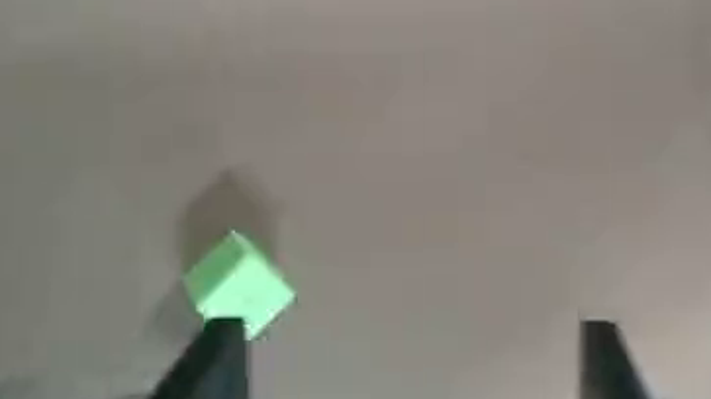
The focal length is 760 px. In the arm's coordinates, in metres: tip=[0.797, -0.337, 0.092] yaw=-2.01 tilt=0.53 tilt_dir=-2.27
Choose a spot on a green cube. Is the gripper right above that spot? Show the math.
Green cube: pixel (239, 282)
Spot straight below the gripper: (298, 209)
Offset right in the image ≈ -0.023 m
Offset up in the image ≈ -0.007 m
Image right, in the arm's axes = (cos(yaw), sin(yaw)) = (cos(-2.01), sin(-2.01)) = (-0.425, -0.905)
Image up, in the arm's axes = (-sin(yaw), cos(yaw)) = (0.905, -0.425)
Move = offset right · image right + offset up · image up = -0.023 · (-0.425, -0.905) + (-0.007) · (0.905, -0.425) = (0.003, 0.024) m
Target = tip + move = (0.797, -0.337) + (0.003, 0.024) = (0.800, -0.313) m
Length of the move = √(0.003² + 0.024²) = 0.024 m
Lined up (within 0.02 m)? 0.024 ≥ 0.02, so no
